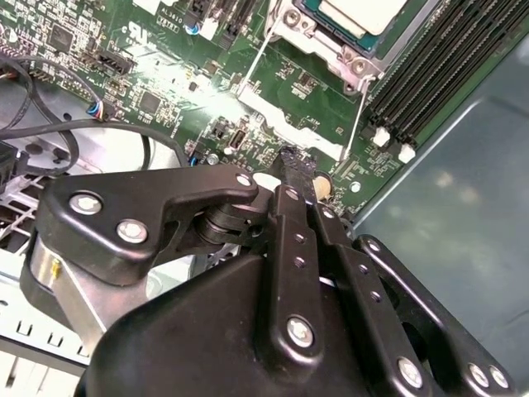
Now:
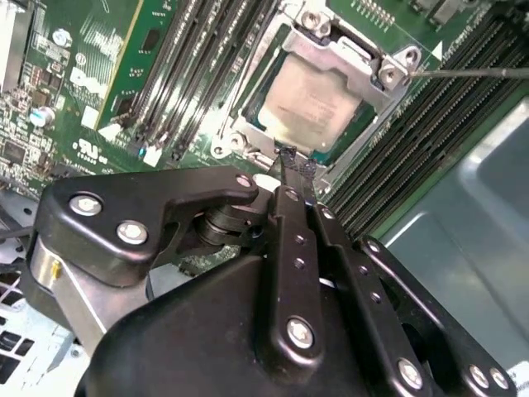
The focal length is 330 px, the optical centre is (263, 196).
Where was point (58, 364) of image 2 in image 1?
hidden
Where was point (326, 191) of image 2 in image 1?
[380, 78]
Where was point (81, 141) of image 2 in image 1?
[131, 24]
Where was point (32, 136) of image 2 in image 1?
[81, 19]
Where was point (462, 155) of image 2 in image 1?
[522, 36]
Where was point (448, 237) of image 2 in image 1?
[510, 112]
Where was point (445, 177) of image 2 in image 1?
[502, 63]
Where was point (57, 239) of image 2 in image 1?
on the gripper
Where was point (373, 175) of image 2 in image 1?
[427, 61]
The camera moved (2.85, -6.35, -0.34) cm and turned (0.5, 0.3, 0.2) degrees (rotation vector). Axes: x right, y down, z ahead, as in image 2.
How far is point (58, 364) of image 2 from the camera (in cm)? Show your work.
Same point in image 1: hidden, so can't triangulate
Depth ≈ 16.2 cm
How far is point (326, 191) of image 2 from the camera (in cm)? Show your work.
Same point in image 1: (380, 78)
Lens distortion: small
With the camera's turn undone = (380, 78) rotated by (-0.5, -0.3, -0.2) degrees = (377, 81)
Parallax in y = 81 − 191 = -110 px
Pixels from centre = 81 − 196 = -115 px
Depth = (focal length × move down − pixels from centre × move ahead) ÷ parallax = (330 × (-6.35) − (-115) × (-0.34)) ÷ (-110) = (-2095.5 − 39.1) ÷ (-110) = -2134.6 ÷ (-110) = 19.4 cm
